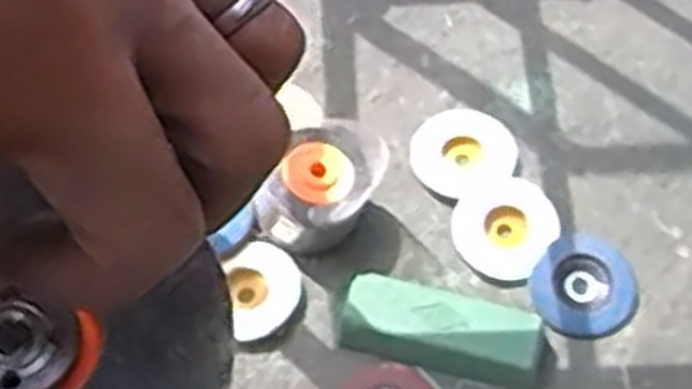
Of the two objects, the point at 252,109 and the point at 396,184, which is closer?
the point at 252,109

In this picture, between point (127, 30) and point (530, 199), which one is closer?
point (127, 30)

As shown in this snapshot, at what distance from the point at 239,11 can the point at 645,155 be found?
2.866 feet

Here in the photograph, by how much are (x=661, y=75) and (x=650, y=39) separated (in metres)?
0.050

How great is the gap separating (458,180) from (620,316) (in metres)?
0.198

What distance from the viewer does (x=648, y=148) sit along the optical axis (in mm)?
1053

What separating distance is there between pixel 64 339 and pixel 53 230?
3.2 centimetres

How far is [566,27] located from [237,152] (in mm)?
967

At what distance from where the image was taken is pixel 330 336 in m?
0.974

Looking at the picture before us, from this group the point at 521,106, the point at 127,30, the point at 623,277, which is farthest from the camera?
the point at 521,106

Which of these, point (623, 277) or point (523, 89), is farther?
point (523, 89)

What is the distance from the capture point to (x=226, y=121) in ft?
0.693

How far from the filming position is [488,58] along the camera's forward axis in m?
1.133

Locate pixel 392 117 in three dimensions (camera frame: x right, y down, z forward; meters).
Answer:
(0.046, -0.076, 1.094)

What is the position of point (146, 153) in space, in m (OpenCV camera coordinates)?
(-0.037, -0.007, 0.205)

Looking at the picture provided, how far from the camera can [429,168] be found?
3.470 ft

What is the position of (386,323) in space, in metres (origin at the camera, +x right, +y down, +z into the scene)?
(0.035, 0.110, 0.944)

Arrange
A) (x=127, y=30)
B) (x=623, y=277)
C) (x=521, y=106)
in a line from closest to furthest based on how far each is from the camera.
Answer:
1. (x=127, y=30)
2. (x=623, y=277)
3. (x=521, y=106)

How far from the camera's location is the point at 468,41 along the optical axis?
114.9 centimetres

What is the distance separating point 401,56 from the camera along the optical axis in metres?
1.150

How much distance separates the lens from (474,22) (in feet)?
3.802

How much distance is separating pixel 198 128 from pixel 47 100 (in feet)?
0.091

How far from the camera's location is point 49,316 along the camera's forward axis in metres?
0.249
